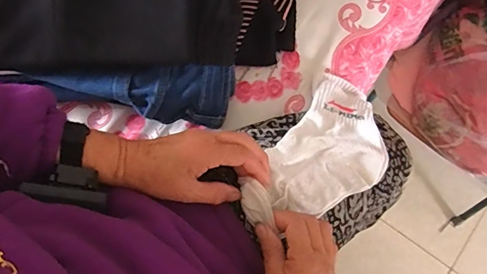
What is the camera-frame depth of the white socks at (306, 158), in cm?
47.9
